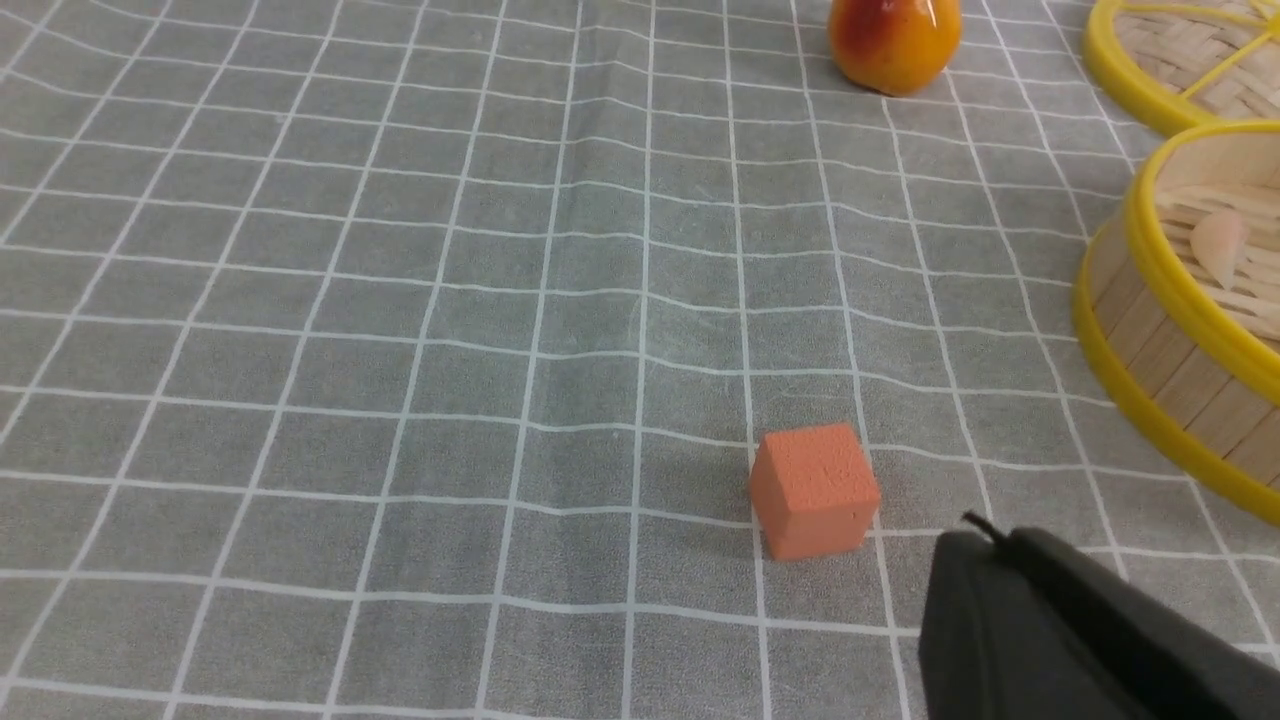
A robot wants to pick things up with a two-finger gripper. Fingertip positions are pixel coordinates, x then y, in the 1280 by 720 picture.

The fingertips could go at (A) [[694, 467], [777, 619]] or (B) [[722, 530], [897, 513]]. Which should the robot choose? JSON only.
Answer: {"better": "B", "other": "slips"}

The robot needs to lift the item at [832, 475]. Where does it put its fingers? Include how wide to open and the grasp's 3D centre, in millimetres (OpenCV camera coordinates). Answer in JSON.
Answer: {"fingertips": [[715, 512], [890, 495]], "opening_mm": 71, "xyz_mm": [62, 51, 348]}

